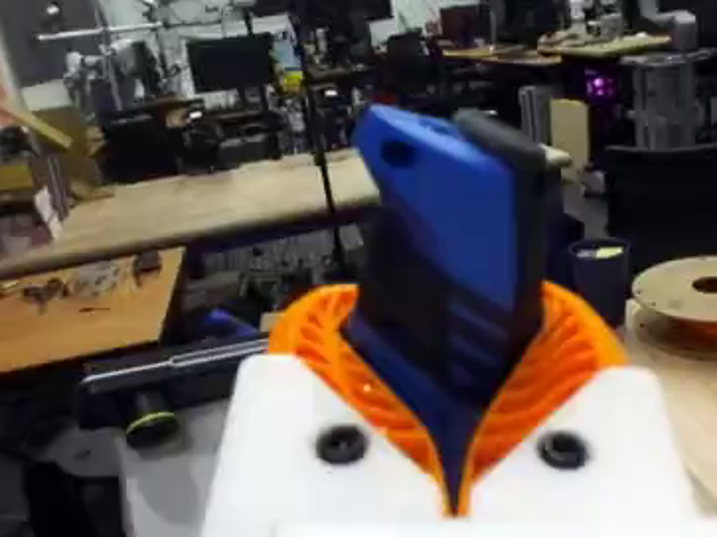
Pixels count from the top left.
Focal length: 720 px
Q: What's the range from the camera to the spot at <638, 34> (cm)? Leave out the unit.
A: 424
Q: What's the range from the camera to the spot at <686, 212> (cm)? Leave out the unit.
A: 165
Q: What's the range from the camera to the spot at <8, 62> (cm)? Leave out the unit.
A: 394
Q: What's the range from the camera to the spot at <265, 97> (cm)? Leave out the unit.
A: 415
